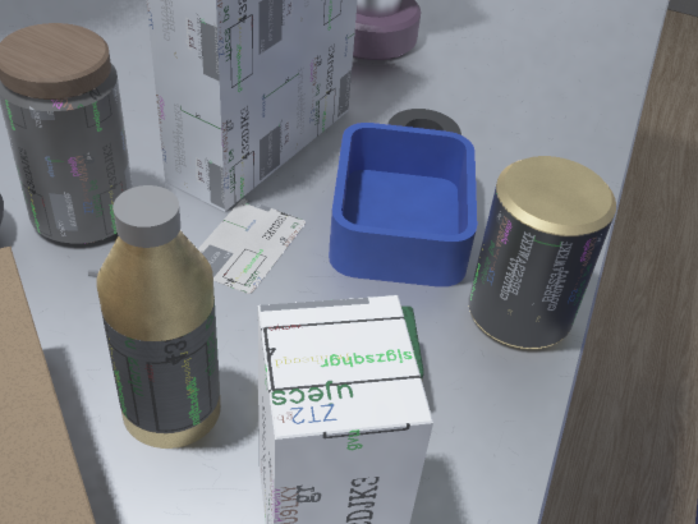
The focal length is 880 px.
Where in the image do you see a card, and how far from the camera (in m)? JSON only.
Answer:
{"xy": [248, 244], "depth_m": 0.633}

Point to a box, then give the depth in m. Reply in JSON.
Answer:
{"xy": [338, 436], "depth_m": 0.361}

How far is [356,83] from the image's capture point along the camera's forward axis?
2.613 ft

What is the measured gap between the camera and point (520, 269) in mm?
531

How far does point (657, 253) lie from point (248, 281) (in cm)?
148.2

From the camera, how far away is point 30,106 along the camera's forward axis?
0.540 meters

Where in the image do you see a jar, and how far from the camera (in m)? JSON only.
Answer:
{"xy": [64, 128], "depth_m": 0.550}

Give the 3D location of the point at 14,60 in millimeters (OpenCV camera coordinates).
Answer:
(-200, -120, 540)

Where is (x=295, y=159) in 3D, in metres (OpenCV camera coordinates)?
(-0.042, -0.082, 0.710)

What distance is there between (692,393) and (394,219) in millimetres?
1162

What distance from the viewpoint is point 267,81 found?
0.630m

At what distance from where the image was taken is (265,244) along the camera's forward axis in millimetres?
634

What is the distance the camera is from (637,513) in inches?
55.70

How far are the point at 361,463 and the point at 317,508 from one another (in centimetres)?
3.8

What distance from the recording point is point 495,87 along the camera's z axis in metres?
0.810

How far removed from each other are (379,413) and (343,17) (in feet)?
1.332

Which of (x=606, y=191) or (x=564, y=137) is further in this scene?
(x=564, y=137)

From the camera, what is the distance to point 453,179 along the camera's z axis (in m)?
0.696

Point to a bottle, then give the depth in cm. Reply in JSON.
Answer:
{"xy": [160, 322], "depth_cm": 43.2}
